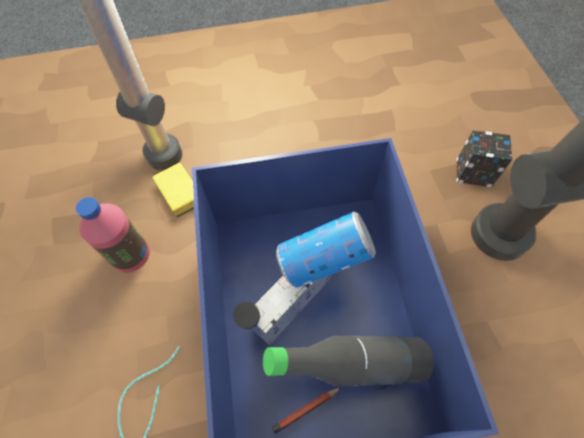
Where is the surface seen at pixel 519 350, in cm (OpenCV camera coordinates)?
(34.9, 20.2, 62.9)

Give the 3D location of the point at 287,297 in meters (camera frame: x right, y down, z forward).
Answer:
(-0.006, 0.112, 0.589)

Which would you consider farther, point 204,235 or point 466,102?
point 466,102

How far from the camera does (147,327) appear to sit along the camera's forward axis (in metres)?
0.66

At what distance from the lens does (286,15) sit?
2.00 m

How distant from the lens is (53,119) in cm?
87.4

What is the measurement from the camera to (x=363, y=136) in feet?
2.74

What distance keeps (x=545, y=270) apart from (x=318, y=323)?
1.294ft

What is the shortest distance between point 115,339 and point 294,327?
28.4 cm

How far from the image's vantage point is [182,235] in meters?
0.73

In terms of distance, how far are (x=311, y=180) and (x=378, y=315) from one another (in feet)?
0.80

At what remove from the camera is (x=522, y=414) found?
587mm

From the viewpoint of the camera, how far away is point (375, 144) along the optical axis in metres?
0.61

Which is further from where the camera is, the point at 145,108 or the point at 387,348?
the point at 145,108

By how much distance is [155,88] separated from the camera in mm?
911

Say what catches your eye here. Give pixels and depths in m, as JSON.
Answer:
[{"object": "bottle", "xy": [112, 234], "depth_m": 0.602}, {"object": "cap", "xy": [246, 315], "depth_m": 0.552}, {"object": "pencil", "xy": [304, 411], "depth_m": 0.583}, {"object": "box", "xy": [484, 158], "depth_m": 0.704}]

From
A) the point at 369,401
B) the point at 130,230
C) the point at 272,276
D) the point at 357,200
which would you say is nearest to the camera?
the point at 369,401

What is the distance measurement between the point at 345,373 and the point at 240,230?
336 millimetres
